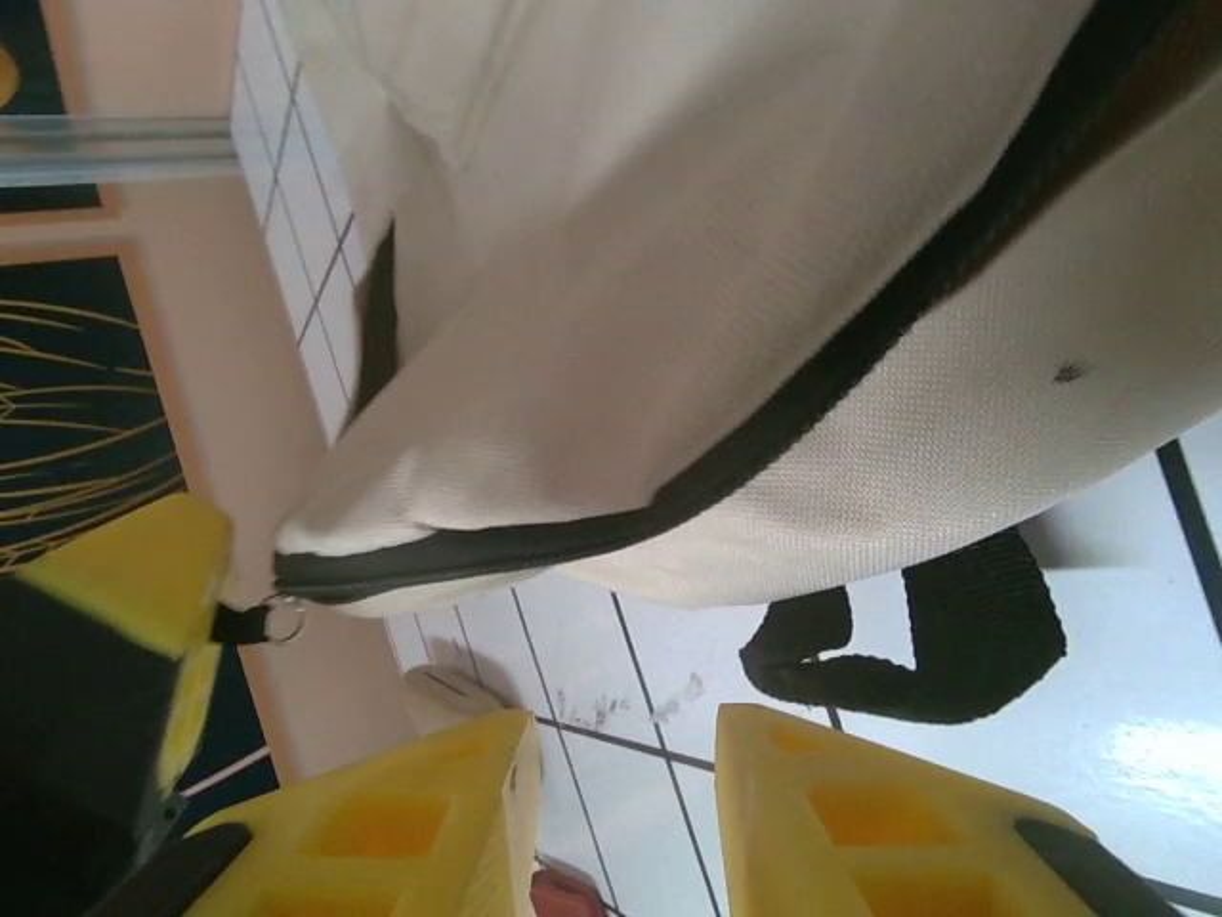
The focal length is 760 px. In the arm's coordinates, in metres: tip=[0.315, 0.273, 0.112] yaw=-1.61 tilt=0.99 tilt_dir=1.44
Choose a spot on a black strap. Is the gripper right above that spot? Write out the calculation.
Black strap: pixel (982, 612)
Going straight down, the gripper lands at: (1015, 551)
Gap right in the picture ≈ -0.002 m
Gap up in the picture ≈ -0.011 m
Picture right, in the arm's axes = (cos(yaw), sin(yaw)) = (cos(-1.61), sin(-1.61)) = (-0.039, -0.999)
Picture up, in the arm's axes = (-sin(yaw), cos(yaw)) = (0.999, -0.039)
Move = gap right * picture right + gap up * picture up = -0.002 * (-0.039, -0.999) + (-0.011) * (0.999, -0.039) = (-0.011, 0.002) m
Goal = tip + move = (0.315, 0.273) + (-0.011, 0.002) = (0.304, 0.275) m
Distance to move = sqrt((-0.011)^2 + 0.002^2) = 0.011 m
Lined up (within 0.02 m)? 0.011 < 0.02, so yes
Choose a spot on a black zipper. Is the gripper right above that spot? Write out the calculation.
Black zipper: pixel (1117, 29)
Going straight down, the gripper lands at: (1015, 551)
Gap right in the picture ≈ 0.030 m
Gap up in the picture ≈ 0.074 m
Picture right, in the arm's axes = (cos(yaw), sin(yaw)) = (cos(-1.61), sin(-1.61)) = (-0.039, -0.999)
Picture up, in the arm's axes = (-sin(yaw), cos(yaw)) = (0.999, -0.039)
Move = gap right * picture right + gap up * picture up = 0.030 * (-0.039, -0.999) + 0.074 * (0.999, -0.039) = (0.073, -0.033) m
Goal = tip + move = (0.315, 0.273) + (0.073, -0.033) = (0.388, 0.240) m
Distance to move = sqrt(0.073^2 + (-0.033)^2) = 0.080 m
Lined up (within 0.02 m)? 0.080 >= 0.02, so no
